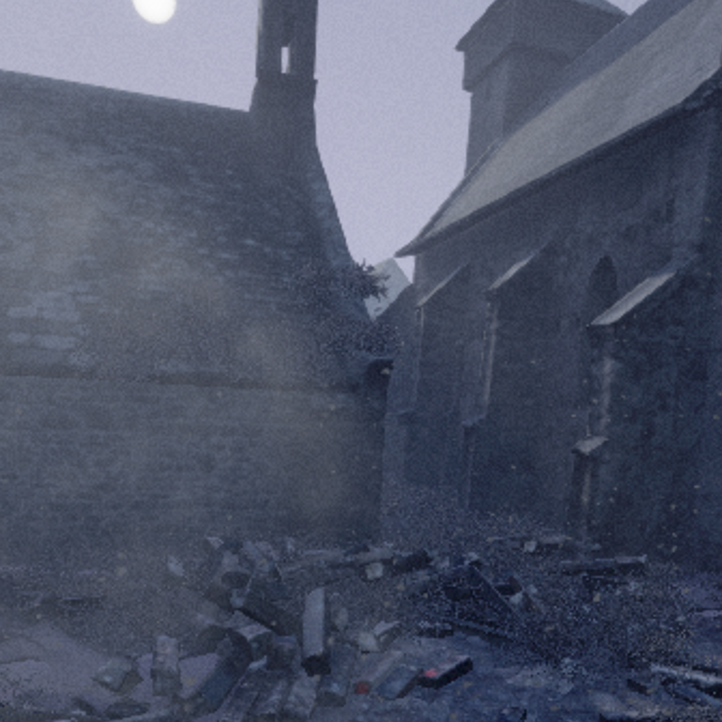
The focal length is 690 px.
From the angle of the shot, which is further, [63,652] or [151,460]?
[151,460]

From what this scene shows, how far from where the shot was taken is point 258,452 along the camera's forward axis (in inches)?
432

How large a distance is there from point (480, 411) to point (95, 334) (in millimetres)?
7633

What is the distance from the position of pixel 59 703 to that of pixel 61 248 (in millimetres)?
8687

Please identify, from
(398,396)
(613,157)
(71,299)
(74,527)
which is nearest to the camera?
(74,527)

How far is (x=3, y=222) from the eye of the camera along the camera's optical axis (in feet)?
40.5

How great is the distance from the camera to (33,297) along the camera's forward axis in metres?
11.1

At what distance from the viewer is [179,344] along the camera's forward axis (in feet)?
34.6

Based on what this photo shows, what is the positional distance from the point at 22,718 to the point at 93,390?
547cm

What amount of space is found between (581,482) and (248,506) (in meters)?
5.22

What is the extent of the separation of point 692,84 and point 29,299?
1056cm

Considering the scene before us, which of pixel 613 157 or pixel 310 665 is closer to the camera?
pixel 310 665

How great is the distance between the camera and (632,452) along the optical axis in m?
9.90

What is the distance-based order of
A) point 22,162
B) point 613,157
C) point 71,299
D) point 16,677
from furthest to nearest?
point 22,162 > point 613,157 > point 71,299 > point 16,677

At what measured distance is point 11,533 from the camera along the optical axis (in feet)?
31.5

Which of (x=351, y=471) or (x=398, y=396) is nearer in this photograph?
(x=351, y=471)

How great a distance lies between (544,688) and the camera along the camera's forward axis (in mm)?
6134

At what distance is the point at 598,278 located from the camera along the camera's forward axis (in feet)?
42.4

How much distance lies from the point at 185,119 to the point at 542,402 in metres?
10.1

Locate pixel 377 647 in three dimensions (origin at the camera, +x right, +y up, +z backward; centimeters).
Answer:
(16, -290, -656)

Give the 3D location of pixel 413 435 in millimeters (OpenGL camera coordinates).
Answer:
(1419, -2051, -18048)

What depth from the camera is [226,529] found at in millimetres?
10814

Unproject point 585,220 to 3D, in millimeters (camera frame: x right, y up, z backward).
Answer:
(4255, 2554, -13251)
